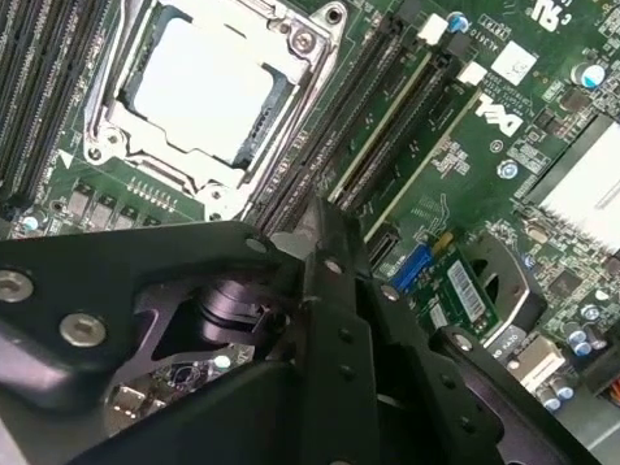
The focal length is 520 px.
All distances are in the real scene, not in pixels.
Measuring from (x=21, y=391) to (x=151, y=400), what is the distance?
0.201m

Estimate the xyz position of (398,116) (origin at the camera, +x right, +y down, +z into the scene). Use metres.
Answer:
(0.034, -0.045, 0.202)

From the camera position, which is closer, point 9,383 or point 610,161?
point 9,383

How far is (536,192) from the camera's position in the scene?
0.710 ft

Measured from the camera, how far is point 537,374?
0.810 feet

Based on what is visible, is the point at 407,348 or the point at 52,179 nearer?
the point at 407,348

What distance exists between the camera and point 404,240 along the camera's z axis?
232 millimetres

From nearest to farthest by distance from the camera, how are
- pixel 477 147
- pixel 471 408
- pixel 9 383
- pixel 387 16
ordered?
pixel 9 383, pixel 471 408, pixel 387 16, pixel 477 147

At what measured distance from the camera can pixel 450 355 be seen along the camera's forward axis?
0.117m

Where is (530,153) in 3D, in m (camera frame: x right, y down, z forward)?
(0.090, -0.032, 0.214)

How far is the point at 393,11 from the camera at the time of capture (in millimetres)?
189

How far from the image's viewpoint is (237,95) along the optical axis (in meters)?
0.195

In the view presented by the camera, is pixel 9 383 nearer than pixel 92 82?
Yes

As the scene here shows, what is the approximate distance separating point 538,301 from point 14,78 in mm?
206

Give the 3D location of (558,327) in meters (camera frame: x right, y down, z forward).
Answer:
(0.121, 0.047, 0.252)

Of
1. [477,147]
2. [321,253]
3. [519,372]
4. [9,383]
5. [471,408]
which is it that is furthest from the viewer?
[519,372]

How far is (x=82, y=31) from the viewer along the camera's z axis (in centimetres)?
18.9

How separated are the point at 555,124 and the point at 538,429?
143 millimetres

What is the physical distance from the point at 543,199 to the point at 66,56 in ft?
0.634

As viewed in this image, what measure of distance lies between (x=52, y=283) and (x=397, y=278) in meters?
0.177

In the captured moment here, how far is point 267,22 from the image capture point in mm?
186

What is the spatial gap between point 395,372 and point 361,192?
0.120 m

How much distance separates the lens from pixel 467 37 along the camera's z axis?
17.7 centimetres
